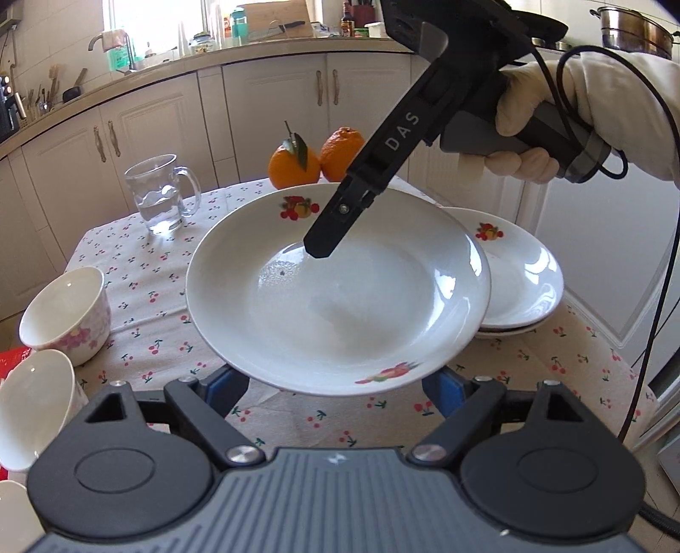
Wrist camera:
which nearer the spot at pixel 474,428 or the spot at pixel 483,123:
The spot at pixel 474,428
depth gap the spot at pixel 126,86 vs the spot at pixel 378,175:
580 mm
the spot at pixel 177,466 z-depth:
51 mm
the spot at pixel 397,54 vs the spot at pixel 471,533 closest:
The spot at pixel 471,533
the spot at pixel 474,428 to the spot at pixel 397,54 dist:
1378 mm
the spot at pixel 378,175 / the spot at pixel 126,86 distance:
1102 mm
